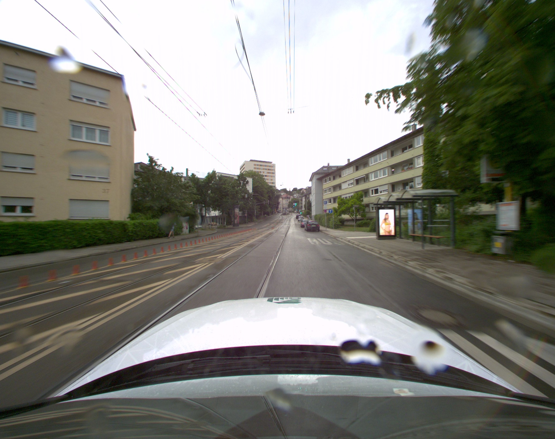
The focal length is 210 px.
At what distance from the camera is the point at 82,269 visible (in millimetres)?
6550

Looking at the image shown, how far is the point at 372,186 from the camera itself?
37.2 meters

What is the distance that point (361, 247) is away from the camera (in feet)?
37.2

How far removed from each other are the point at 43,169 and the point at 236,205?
33686mm

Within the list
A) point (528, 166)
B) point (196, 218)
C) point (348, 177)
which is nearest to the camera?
point (528, 166)

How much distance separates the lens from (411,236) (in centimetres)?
1300

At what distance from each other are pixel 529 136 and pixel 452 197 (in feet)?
23.4

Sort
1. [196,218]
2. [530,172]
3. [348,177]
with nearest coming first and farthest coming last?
[530,172]
[196,218]
[348,177]

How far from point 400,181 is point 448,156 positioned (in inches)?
1155

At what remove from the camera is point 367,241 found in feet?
41.7

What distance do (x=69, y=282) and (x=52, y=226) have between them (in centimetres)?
849

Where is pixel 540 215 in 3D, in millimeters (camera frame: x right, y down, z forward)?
(9437, -103, 7571)

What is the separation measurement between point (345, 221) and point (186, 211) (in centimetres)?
3430

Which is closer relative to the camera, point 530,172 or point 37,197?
point 530,172

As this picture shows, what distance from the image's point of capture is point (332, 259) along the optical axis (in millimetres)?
7857

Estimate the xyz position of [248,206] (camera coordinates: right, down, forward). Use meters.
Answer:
(-8.93, -3.12, 55.80)

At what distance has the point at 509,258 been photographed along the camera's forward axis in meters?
6.53

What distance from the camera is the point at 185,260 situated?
8283 millimetres

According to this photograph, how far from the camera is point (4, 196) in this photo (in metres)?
12.9

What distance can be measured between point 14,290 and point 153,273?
2804 millimetres

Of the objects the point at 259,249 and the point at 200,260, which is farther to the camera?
the point at 259,249

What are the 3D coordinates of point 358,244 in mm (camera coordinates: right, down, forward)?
(4450, 1494, 12028)

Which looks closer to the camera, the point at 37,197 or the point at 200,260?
the point at 200,260
